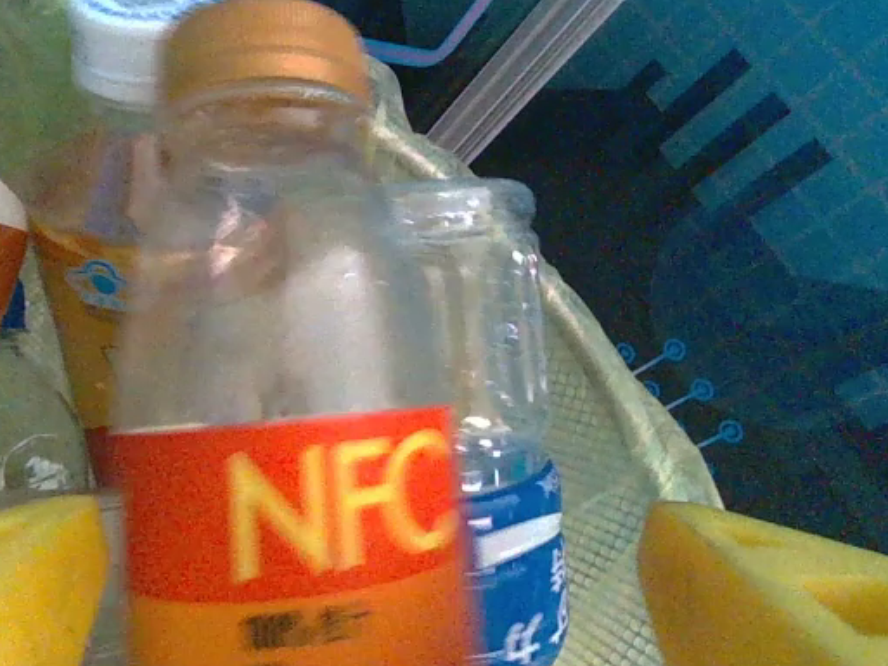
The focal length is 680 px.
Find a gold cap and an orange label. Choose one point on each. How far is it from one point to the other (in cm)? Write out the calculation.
Gold cap: at (241, 37), depth: about 10.9 cm
Orange label: at (295, 550), depth: about 9.3 cm
Difference across the image: about 7.8 cm
Depth difference = 10.9 - 9.3 = 1.6 cm
Straight-line distance = sqrt(difference across the image^2 + depth difference^2) = sqrt(7.8^2 + 1.6^2) = 8.0 cm
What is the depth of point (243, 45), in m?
0.109
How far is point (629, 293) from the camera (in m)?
0.563
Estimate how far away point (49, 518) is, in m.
0.081
